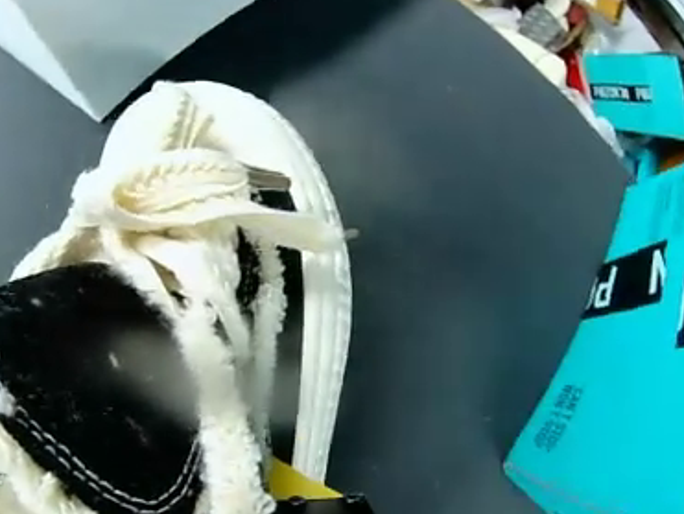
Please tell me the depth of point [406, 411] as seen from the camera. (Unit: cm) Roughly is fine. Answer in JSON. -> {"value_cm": 22}
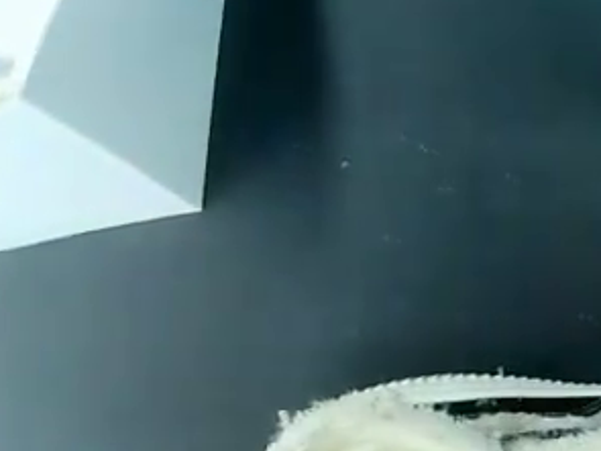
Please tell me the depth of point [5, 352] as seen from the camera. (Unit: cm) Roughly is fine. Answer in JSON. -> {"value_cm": 29}
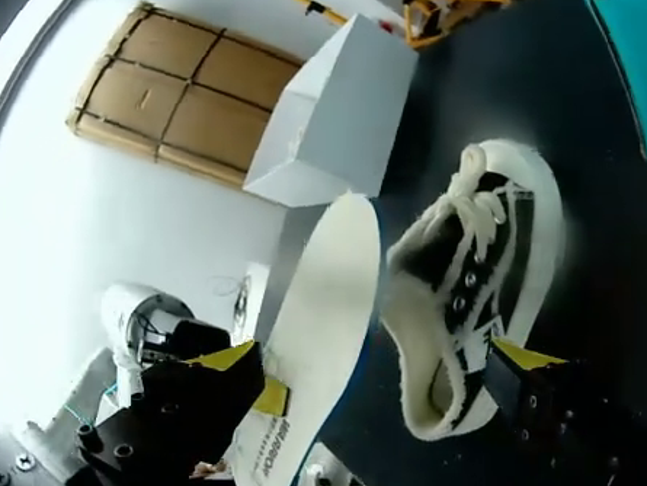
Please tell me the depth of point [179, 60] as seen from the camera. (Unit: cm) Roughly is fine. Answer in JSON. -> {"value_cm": 127}
